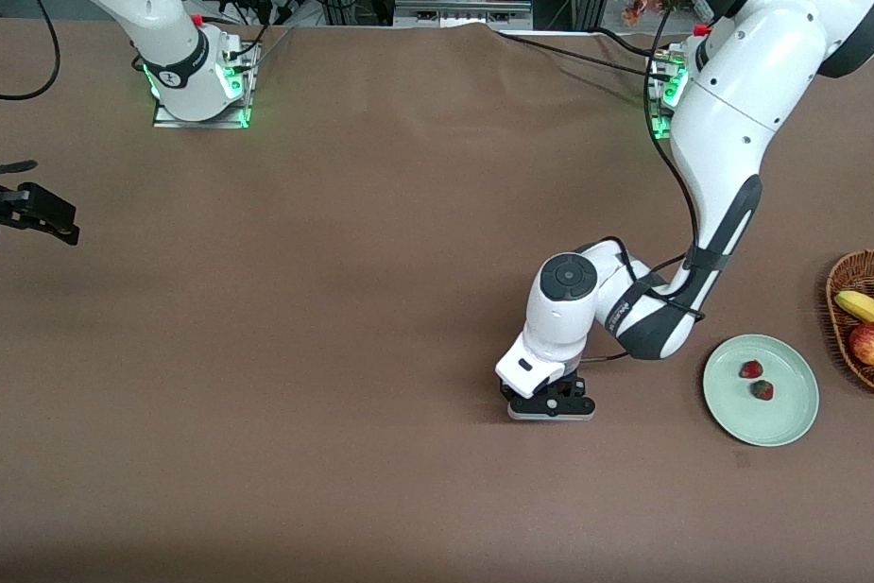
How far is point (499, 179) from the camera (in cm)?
121.0
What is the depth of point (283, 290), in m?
1.140
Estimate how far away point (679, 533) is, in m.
1.004
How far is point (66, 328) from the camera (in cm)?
111.8
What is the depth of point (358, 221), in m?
1.185
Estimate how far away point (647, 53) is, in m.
1.297
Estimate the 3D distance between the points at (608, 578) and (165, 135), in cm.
117.7
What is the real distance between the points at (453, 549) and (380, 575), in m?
0.123
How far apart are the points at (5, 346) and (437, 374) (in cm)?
78.0
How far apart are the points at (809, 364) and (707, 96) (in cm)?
62.3
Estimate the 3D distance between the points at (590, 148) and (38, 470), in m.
1.161
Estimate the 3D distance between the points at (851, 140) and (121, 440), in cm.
150.2
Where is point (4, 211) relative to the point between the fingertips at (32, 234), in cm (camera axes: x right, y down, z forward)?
3.4, -0.7, -9.0
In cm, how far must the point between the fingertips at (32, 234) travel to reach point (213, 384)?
44.7
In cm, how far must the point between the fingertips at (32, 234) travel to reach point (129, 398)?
46.0
